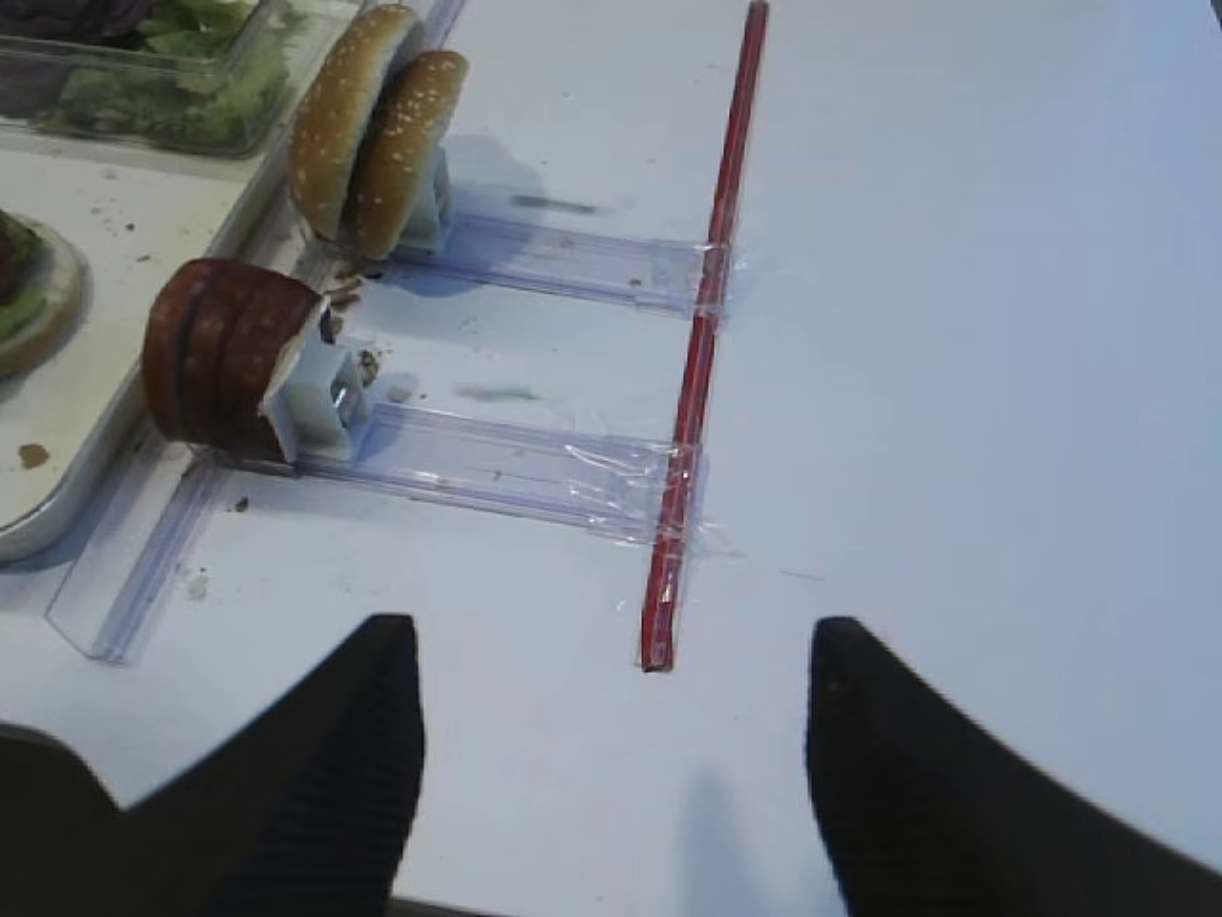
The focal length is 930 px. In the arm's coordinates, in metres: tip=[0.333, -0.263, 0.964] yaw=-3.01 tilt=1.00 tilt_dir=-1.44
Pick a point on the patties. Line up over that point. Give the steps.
Patties: at (220, 356)
Going straight down, the gripper lands at: (610, 908)
Offset right in the picture: about -0.122 m
Offset up in the picture: about 0.146 m
Picture right, in the arm's axes = (cos(yaw), sin(yaw)) = (cos(-3.01), sin(-3.01)) = (-0.991, -0.131)
Picture up, in the arm's axes = (-sin(yaw), cos(yaw)) = (0.131, -0.991)
Move = offset right * picture right + offset up * picture up = -0.122 * (-0.991, -0.131) + 0.146 * (0.131, -0.991) = (0.140, -0.129) m
Target = tip + move = (0.333, -0.263) + (0.140, -0.129) = (0.473, -0.392) m
Distance to move = sqrt(0.140^2 + (-0.129)^2) = 0.190 m
Lined up to begin with (within 0.02 m)? 0.190 >= 0.02, so no
